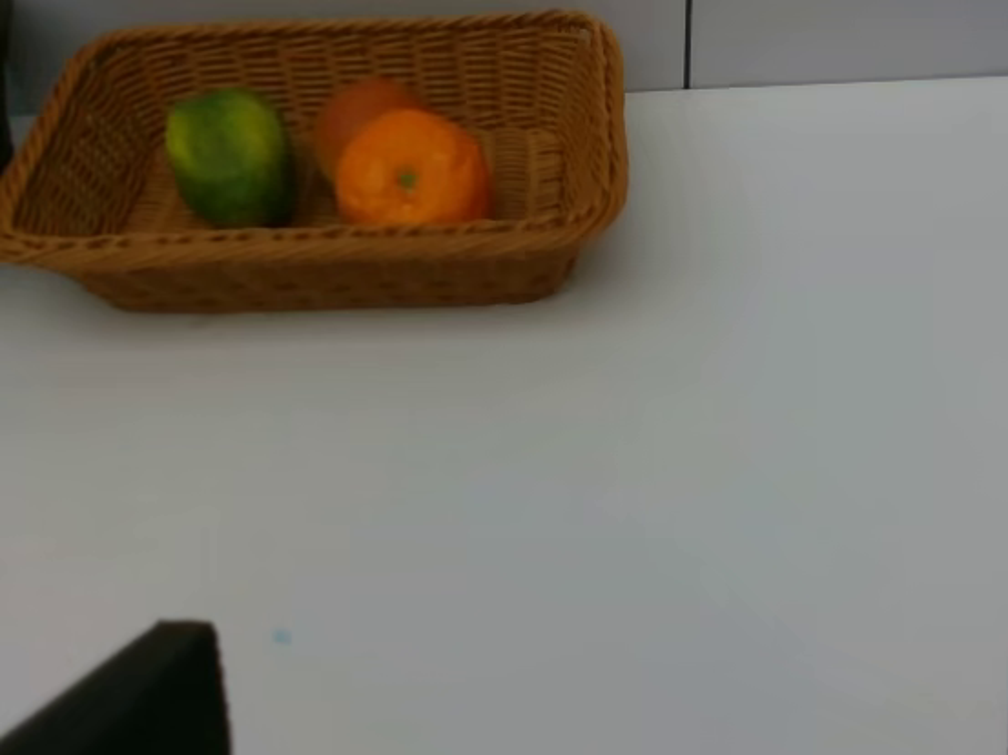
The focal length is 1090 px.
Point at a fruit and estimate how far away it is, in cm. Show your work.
Pixel: (228, 146)
Opposite edges: (171, 163), (293, 153)
Size in the image = √((293 − 171)² + (163 − 153)²) = 122 px
Real size ≈ 5.8 cm
Distance from the camera = focal length × real size / size in the image = 1090 × 5.8 / 122 = 51.8 cm
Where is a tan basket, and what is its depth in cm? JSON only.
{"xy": [95, 214], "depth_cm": 57.4}
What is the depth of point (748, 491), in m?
0.466
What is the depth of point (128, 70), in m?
0.617
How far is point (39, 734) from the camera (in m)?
0.092
